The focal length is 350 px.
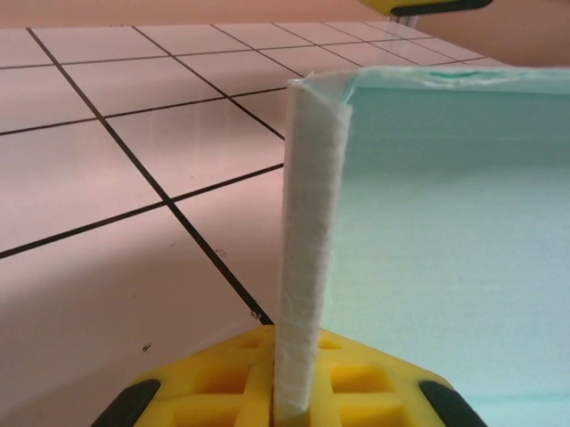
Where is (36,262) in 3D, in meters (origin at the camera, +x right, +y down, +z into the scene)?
(-0.100, 0.019, 0.141)

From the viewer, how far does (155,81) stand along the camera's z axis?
29.1cm

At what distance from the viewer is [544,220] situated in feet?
0.31

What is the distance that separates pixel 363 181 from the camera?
88 mm

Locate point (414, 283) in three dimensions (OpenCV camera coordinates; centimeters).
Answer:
(3.8, 2.0, 10.2)

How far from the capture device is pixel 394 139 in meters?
0.08

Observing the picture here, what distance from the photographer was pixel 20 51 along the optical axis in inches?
11.55

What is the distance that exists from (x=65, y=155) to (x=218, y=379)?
180 millimetres

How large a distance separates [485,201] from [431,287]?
2.9 centimetres

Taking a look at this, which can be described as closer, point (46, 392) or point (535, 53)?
point (46, 392)

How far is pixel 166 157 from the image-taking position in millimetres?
212

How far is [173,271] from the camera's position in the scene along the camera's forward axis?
5.86 inches

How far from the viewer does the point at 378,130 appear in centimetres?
8.2

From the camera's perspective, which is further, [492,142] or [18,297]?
[18,297]

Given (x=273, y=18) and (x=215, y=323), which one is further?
(x=273, y=18)

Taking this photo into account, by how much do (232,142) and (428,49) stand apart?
0.45m

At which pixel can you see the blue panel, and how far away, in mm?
(446, 232), 96 mm

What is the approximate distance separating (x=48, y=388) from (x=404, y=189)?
4.78 inches
